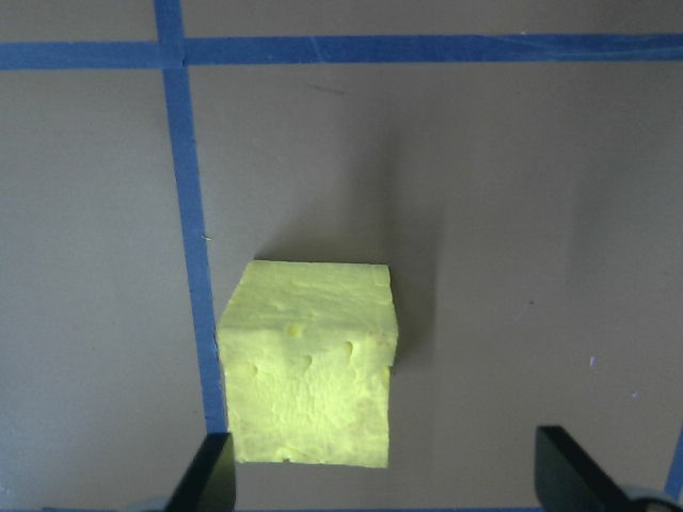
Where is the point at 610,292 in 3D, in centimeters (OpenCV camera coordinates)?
(12.2, 1.7, 22.7)

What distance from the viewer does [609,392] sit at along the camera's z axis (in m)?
0.25

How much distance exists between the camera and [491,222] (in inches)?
8.46

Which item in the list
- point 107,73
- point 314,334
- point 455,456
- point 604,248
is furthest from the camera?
point 455,456

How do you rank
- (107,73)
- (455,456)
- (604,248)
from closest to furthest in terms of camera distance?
(107,73)
(604,248)
(455,456)

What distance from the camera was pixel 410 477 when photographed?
0.869 ft

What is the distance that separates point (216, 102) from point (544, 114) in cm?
13.2

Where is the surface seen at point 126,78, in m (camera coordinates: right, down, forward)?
(-0.086, -0.070, 0.194)

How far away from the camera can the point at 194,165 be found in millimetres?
206

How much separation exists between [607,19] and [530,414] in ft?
0.60

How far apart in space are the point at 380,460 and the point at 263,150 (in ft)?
0.43

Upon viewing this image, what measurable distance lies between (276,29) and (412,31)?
52 mm

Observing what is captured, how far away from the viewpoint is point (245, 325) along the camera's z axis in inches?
6.66

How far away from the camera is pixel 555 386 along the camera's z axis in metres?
0.24

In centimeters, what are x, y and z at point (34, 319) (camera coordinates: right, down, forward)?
(-14.6, 3.0, 23.1)

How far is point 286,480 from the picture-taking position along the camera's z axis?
26.6cm

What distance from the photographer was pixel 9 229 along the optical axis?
21.6 cm

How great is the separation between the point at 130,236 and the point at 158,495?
0.15m

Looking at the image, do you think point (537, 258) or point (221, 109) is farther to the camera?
point (537, 258)

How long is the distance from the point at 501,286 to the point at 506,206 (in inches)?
1.49

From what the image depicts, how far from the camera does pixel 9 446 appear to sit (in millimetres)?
257

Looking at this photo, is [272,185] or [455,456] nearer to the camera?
[272,185]

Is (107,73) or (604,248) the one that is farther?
(604,248)
